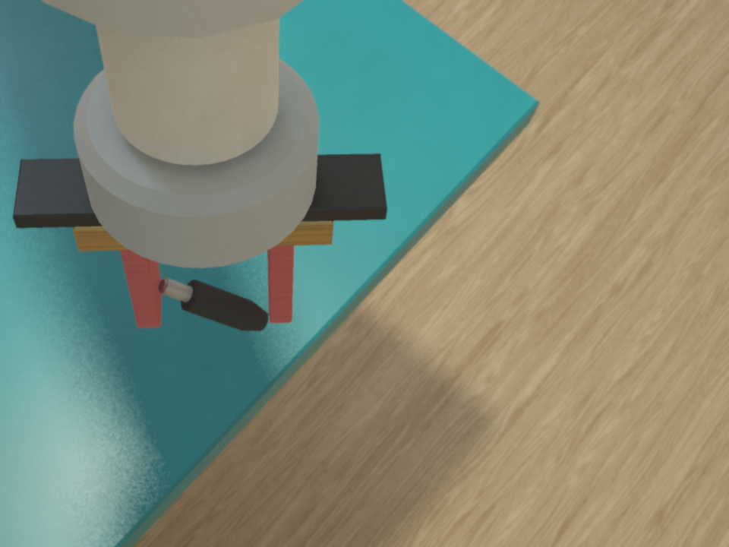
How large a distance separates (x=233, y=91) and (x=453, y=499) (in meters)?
1.003

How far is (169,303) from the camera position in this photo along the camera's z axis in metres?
0.532

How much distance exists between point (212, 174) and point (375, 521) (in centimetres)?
95.7

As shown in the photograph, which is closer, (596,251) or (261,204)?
(261,204)

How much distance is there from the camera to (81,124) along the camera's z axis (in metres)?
0.251

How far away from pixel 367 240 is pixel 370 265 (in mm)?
16

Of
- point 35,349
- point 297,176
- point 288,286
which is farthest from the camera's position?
point 35,349

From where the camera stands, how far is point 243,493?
44.87 inches

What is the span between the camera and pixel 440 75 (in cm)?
61.9

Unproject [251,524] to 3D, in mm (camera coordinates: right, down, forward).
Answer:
(-130, 289, 1126)

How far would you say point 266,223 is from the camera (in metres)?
0.253

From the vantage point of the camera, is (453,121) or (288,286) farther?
(453,121)

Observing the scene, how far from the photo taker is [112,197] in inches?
9.60

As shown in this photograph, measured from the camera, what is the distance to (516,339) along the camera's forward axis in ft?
4.152

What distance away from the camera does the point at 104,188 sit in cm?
24.3

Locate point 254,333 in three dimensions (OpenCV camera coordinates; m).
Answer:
(-0.060, 0.033, 0.531)

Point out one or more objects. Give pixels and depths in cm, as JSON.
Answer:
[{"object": "plug", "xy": [216, 305], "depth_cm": 32.7}]
